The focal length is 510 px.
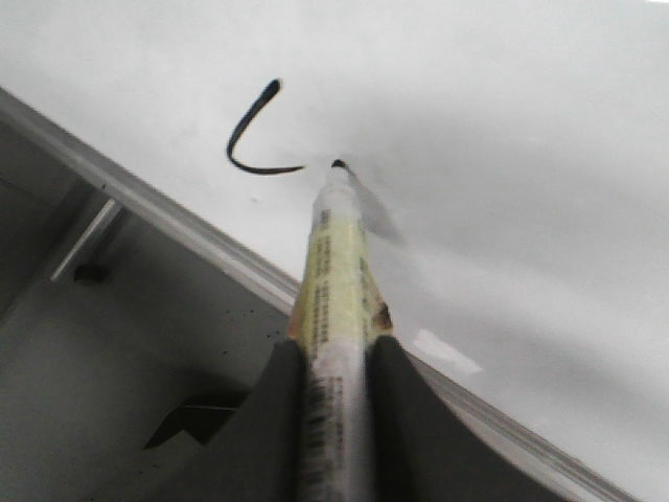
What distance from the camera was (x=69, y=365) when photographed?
117.8 centimetres

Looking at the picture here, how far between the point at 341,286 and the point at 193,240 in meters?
0.136

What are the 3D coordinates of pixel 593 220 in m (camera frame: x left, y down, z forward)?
(-0.069, -0.005, 0.140)

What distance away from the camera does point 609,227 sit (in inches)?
5.45

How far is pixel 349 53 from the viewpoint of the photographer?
15.7cm

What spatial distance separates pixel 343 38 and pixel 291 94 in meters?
0.029

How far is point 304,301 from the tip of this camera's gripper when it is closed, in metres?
0.021

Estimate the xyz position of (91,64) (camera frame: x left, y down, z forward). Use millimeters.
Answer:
(110, -78, 229)

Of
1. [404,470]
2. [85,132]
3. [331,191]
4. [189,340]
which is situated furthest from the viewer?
[189,340]

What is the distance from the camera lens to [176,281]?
118.8 centimetres

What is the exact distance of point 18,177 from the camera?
1.055 meters

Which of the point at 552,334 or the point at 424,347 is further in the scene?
the point at 424,347

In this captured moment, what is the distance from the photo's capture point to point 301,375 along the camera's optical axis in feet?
0.322

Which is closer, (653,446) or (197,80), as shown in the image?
(653,446)

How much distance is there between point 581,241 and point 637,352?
3.9 cm

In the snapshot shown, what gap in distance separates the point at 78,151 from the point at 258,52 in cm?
14.0

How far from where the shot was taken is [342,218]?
14.6cm

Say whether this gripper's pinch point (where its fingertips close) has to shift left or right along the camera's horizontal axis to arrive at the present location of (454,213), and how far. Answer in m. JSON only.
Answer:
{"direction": "right", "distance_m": 0.036}

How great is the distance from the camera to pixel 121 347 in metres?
1.169

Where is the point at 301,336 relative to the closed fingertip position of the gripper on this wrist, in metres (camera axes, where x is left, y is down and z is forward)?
(0.009, -0.010, 0.000)

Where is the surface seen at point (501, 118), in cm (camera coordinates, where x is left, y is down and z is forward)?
(-4.4, -3.3, 14.0)

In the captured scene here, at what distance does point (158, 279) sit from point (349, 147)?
1116mm

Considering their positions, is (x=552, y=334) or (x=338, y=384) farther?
(x=552, y=334)

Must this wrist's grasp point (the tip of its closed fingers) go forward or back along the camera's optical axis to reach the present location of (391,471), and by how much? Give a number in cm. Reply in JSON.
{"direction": "back", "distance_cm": 3.3}

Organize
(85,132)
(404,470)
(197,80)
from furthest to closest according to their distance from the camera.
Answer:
(85,132)
(197,80)
(404,470)

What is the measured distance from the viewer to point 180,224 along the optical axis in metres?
0.243

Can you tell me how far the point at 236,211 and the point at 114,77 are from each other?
79 millimetres
